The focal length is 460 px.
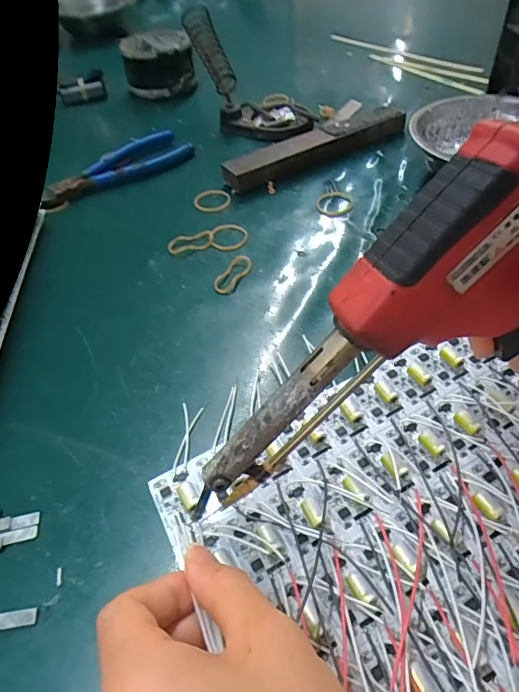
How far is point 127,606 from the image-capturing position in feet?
0.502

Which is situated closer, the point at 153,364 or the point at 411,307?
the point at 411,307

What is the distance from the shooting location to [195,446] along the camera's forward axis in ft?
0.781

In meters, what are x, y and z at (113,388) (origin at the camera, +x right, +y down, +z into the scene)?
(-0.086, 0.025, 0.269)

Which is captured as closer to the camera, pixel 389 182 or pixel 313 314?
pixel 313 314

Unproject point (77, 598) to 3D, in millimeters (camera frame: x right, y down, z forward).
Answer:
(-78, 109, 196)

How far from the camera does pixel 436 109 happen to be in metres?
0.395

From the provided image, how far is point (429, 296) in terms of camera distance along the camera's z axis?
149mm

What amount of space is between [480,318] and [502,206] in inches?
1.62

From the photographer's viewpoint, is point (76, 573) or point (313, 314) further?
point (313, 314)

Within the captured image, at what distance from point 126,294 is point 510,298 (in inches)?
9.56

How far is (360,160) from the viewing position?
0.420 m

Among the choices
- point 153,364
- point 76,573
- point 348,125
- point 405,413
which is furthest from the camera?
point 348,125

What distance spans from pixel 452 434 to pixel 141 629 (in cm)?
16.4

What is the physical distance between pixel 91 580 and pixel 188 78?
55.8 cm

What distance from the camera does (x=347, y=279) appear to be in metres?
0.165

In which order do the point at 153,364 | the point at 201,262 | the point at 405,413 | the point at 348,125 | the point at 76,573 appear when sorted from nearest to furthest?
the point at 76,573 → the point at 405,413 → the point at 153,364 → the point at 201,262 → the point at 348,125

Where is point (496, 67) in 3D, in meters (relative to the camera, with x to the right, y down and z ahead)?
(0.233, -0.274, 0.447)

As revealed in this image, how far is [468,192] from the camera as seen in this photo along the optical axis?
13.8 centimetres

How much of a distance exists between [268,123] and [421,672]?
471 millimetres

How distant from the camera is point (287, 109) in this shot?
0.488 metres

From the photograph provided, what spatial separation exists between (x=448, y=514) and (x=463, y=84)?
50.9 cm

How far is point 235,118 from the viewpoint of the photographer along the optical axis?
481 millimetres
